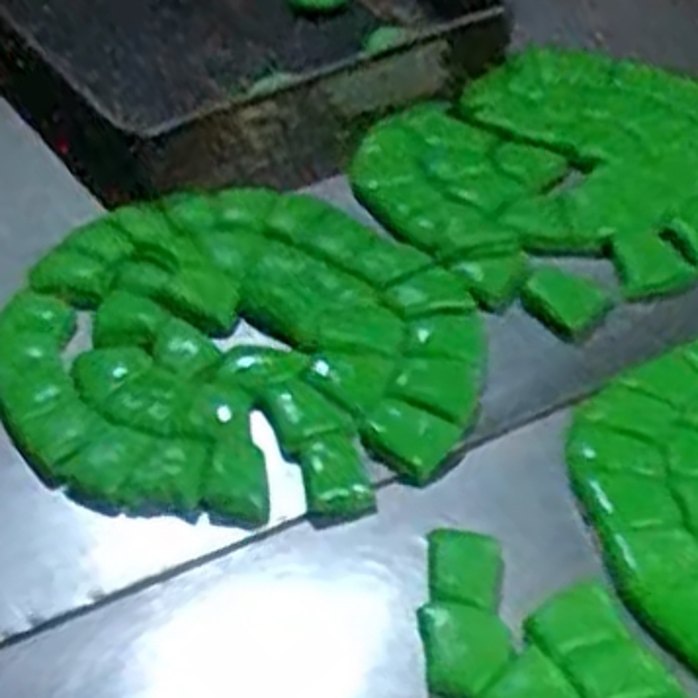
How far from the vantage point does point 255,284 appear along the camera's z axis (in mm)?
905

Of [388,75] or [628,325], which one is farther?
[388,75]

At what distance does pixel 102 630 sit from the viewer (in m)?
0.732

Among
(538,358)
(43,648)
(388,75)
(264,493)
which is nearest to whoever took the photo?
(43,648)

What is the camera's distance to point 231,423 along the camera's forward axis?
83.6 cm

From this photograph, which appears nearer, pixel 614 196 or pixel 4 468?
pixel 4 468

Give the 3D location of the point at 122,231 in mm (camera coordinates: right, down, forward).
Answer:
(-165, -85, 945)

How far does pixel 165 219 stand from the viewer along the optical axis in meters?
0.941

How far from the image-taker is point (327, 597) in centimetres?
73.7

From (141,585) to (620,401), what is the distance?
12.69 inches

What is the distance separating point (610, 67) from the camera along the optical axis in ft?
3.524

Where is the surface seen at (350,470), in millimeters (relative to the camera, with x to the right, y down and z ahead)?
(1, 76, 806)

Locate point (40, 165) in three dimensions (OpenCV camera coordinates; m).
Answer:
(-0.255, -0.151, 1.073)

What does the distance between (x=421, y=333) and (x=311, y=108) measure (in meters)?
0.271

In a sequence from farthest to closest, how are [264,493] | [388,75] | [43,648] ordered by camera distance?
[388,75], [264,493], [43,648]

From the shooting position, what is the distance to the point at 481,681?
679mm

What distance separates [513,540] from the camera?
29.79 inches

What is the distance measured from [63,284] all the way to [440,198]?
0.954 ft

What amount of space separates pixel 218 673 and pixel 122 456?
6.68 inches

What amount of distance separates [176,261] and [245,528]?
22.7 centimetres

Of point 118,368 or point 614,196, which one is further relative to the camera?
point 614,196

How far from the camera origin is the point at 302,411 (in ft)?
2.765

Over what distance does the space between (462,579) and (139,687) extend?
0.192m
